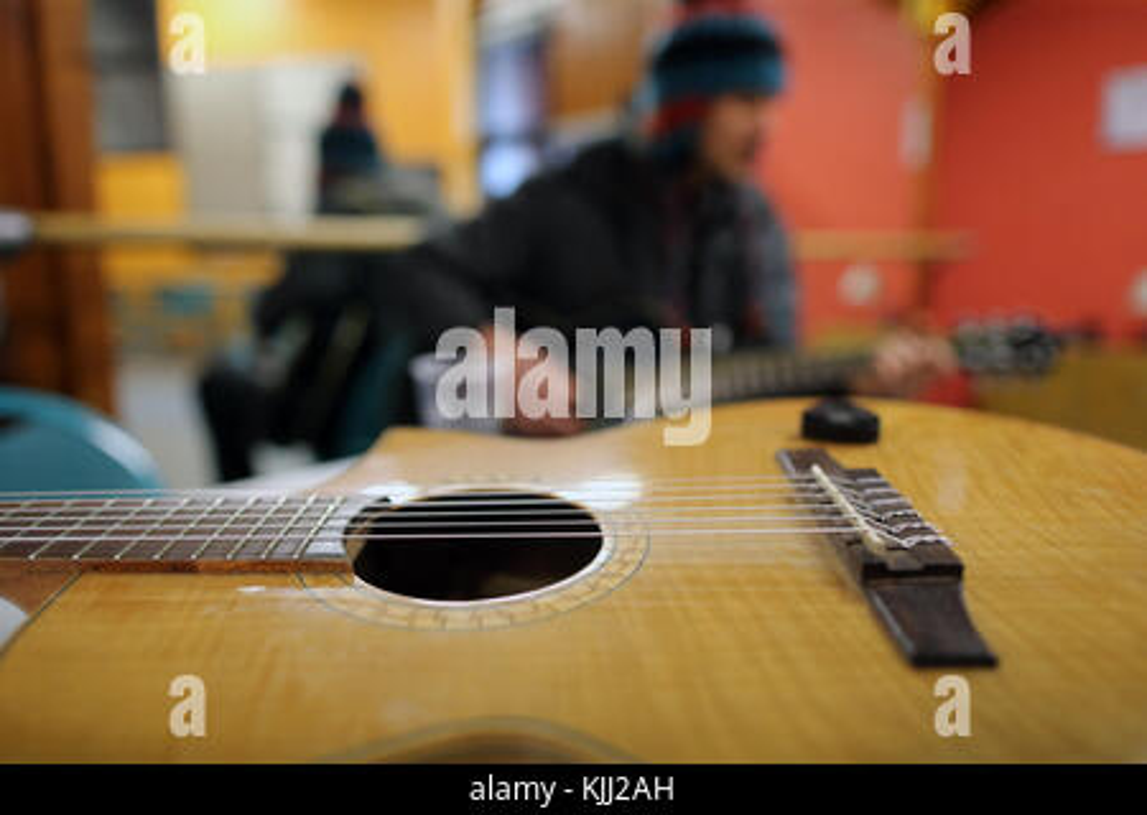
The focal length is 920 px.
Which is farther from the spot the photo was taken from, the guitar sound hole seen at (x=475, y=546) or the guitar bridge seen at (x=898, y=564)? guitar sound hole
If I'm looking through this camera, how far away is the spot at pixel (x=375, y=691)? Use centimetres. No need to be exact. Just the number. 28
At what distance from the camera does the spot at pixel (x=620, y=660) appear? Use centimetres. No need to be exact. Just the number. 29
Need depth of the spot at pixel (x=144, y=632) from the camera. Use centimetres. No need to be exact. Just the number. 31
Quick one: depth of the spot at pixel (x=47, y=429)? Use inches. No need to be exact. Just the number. 19
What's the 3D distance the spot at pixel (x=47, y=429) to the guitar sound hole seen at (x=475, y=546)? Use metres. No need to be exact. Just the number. 0.24
